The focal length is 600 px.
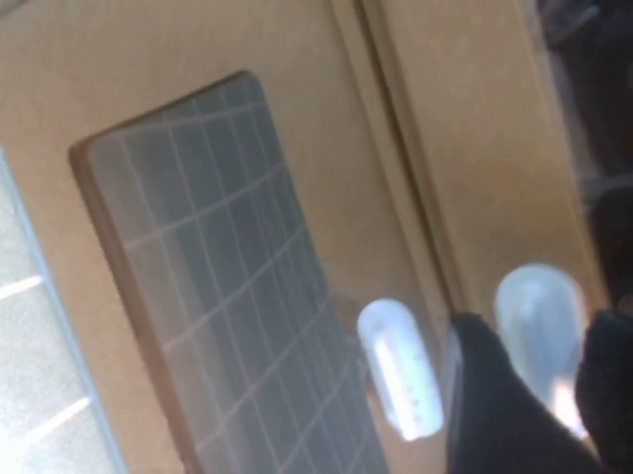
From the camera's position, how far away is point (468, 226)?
14.6 cm

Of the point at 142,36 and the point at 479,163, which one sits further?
the point at 142,36

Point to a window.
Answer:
(199, 268)

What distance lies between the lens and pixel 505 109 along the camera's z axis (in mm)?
136

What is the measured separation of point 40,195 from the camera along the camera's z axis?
201 millimetres

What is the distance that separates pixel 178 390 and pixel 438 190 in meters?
0.120

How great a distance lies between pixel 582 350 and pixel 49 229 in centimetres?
16.6

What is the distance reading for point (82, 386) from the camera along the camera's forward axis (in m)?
0.215

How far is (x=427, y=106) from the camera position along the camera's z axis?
0.143 metres

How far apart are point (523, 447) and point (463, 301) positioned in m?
0.109

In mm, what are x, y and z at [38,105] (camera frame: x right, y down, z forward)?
(-87, -45, 193)

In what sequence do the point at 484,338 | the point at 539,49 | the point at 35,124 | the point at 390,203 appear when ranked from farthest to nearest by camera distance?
the point at 35,124 → the point at 390,203 → the point at 539,49 → the point at 484,338

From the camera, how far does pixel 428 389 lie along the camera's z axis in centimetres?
15.9

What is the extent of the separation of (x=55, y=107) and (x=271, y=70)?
0.253 ft

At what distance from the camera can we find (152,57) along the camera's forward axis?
0.173 meters

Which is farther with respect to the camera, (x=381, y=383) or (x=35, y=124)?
(x=35, y=124)

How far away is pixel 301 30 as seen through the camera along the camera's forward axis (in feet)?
0.501

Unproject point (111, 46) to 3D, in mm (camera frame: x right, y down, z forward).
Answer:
(-58, -58, 178)
